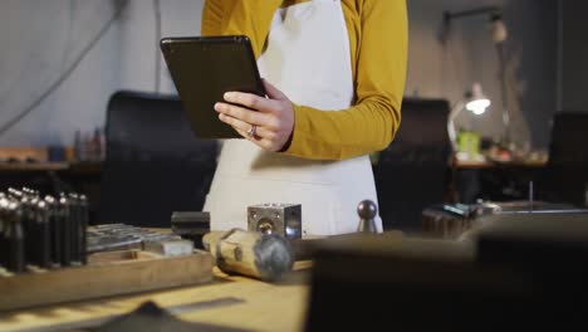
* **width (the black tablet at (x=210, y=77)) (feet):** 0.5
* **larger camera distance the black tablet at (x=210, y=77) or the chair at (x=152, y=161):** chair
